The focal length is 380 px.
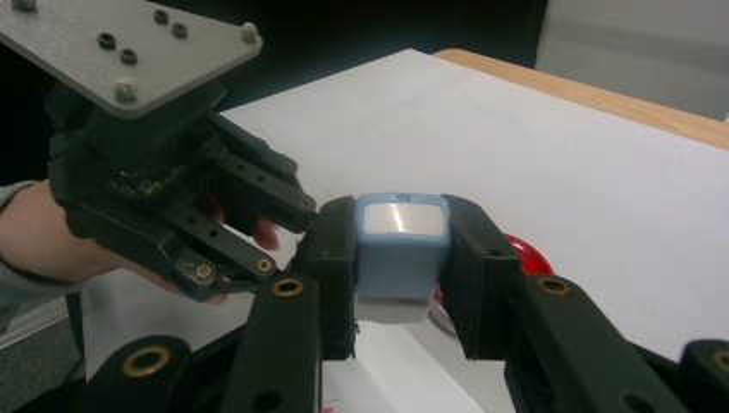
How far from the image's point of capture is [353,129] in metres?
0.416

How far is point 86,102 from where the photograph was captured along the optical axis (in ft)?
0.406

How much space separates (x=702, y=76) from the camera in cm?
129.9

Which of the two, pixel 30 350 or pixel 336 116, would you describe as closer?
pixel 336 116

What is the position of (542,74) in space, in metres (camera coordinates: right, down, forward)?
(0.254, -0.186, 0.528)

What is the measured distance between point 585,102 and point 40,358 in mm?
1461

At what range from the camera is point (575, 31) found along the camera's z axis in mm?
1487

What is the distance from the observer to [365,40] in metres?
0.840

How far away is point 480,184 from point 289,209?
0.675 ft

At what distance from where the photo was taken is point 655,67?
137.0 cm

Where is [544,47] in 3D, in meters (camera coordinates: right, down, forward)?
(0.775, -0.682, 1.597)

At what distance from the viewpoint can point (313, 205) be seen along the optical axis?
0.168 meters

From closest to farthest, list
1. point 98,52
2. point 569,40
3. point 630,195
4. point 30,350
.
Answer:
point 98,52 < point 630,195 < point 30,350 < point 569,40

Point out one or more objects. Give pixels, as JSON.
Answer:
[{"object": "stamp", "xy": [399, 246]}]

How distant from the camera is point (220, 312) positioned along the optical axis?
0.807ft

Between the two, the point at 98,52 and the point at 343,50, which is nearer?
the point at 98,52

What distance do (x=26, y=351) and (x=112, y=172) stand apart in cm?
137.7

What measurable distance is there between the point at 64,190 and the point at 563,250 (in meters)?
0.275
